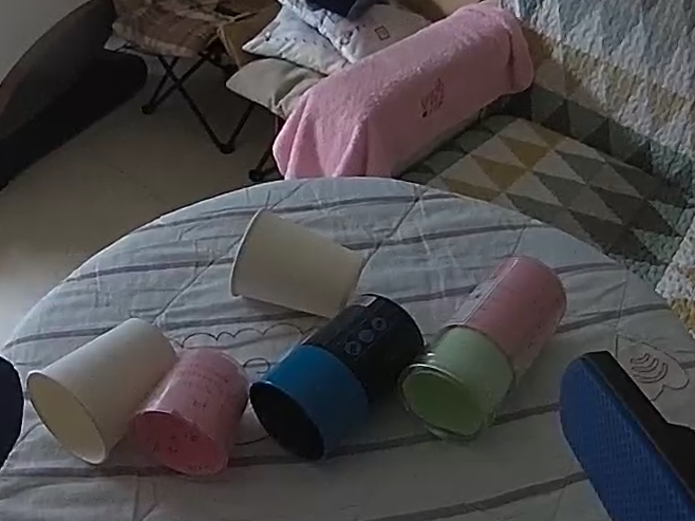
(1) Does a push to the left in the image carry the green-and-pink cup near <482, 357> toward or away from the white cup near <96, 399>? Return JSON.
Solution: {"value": "toward"}
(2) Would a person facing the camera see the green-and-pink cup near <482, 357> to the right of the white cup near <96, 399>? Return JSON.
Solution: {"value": "no"}
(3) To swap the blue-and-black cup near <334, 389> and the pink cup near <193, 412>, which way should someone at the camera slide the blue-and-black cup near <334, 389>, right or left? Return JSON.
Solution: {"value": "left"}
